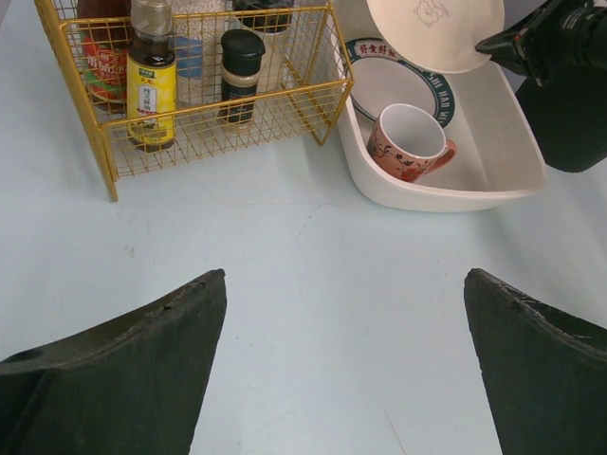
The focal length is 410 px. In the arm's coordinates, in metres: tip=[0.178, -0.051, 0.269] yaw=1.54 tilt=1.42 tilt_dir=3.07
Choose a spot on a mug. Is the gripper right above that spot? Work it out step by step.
Mug: pixel (414, 160)
Spot straight below the gripper: (258, 394)
Error right in the image ~ 0.128 m
Error up in the image ~ 0.225 m
Image right, in the arm's axes = (cos(yaw), sin(yaw)) = (cos(1.54), sin(1.54)) = (0.031, 1.000)
Image up, in the arm's axes = (-sin(yaw), cos(yaw)) = (-1.000, 0.031)
Move = error right * image right + error up * image up = 0.128 * (0.031, 1.000) + 0.225 * (-1.000, 0.031) = (-0.221, 0.135) m
Goal = tip + move = (0.178, -0.051) + (-0.221, 0.135) = (-0.043, 0.084) m
Length of the move = sqrt((-0.221)**2 + 0.135**2) = 0.259 m
Lined up (within 0.02 m)? 0.259 >= 0.02, so no
